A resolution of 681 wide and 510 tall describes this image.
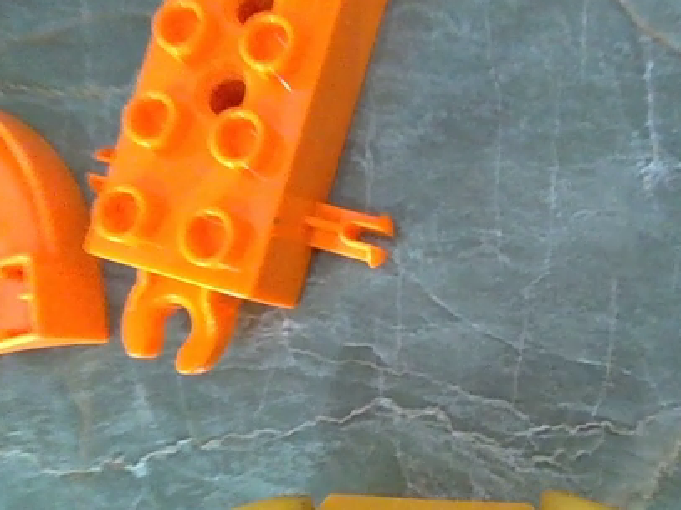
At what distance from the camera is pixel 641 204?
0.346 ft

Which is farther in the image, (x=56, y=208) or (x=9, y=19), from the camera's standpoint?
(x=9, y=19)

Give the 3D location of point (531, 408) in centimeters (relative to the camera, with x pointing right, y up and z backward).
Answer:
(3.2, -2.6, -10.6)

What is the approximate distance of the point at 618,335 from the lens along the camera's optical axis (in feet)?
0.339

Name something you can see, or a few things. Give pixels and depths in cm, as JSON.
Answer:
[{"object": "long orange brick", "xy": [253, 89], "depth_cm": 11.0}]

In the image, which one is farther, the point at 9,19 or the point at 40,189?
the point at 9,19

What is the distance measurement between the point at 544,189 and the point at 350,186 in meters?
0.035

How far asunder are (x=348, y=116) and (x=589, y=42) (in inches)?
1.78

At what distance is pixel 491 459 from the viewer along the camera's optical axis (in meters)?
0.107

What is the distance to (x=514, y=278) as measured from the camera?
11.0cm

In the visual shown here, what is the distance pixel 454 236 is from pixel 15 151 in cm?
8.3

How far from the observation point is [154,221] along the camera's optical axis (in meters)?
0.110

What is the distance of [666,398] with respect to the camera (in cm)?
9.9

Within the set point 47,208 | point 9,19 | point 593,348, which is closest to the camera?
point 593,348

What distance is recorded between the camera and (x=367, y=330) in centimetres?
11.7

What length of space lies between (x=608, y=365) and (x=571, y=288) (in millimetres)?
14

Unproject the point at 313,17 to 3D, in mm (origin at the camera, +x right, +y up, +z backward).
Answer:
(-4, 38, -109)

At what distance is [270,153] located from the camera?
4.17 inches
